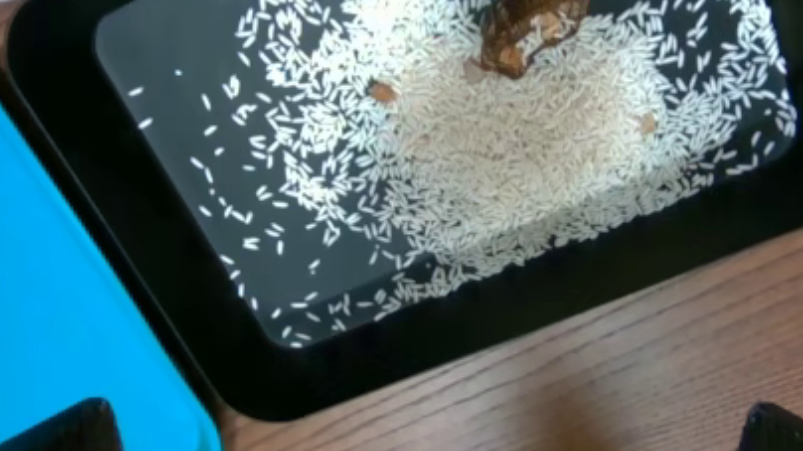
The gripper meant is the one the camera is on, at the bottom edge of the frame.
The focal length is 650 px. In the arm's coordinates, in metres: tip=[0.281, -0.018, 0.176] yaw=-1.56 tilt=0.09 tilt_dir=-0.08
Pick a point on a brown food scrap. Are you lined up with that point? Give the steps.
Brown food scrap: pixel (543, 4)
Where the gripper would land: (425, 137)
Error right in the picture ≈ 0.041 m
Error up in the picture ≈ 0.054 m
Picture right, in the arm's axes = (cos(yaw), sin(yaw)) = (cos(-1.56), sin(-1.56)) = (0.011, -1.000)
Picture up, in the arm's axes = (-sin(yaw), cos(yaw)) = (1.000, 0.011)
Move = error right * picture right + error up * picture up = 0.041 * (0.011, -1.000) + 0.054 * (1.000, 0.011) = (0.054, -0.040) m
New position = tip + move = (0.281, -0.018) + (0.054, -0.040) = (0.335, -0.058) m
Length of the move = sqrt(0.054^2 + (-0.040)^2) = 0.067 m
Lined up (within 0.02 m)? 0.067 >= 0.02, so no
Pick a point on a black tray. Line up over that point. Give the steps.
Black tray: pixel (279, 382)
Where the gripper would land: (425, 137)
Error right in the picture ≈ -0.064 m
Error up in the picture ≈ -0.109 m
Picture right, in the arm's axes = (cos(yaw), sin(yaw)) = (cos(-1.56), sin(-1.56)) = (0.011, -1.000)
Picture up, in the arm's axes = (-sin(yaw), cos(yaw)) = (1.000, 0.011)
Move = error right * picture right + error up * picture up = -0.064 * (0.011, -1.000) + (-0.109) * (1.000, 0.011) = (-0.110, 0.063) m
New position = tip + move = (0.281, -0.018) + (-0.110, 0.063) = (0.171, 0.045) m
Length of the move = sqrt((-0.110)^2 + 0.063^2) = 0.127 m
Lined up already (within 0.02 m)? 0.127 >= 0.02, so no
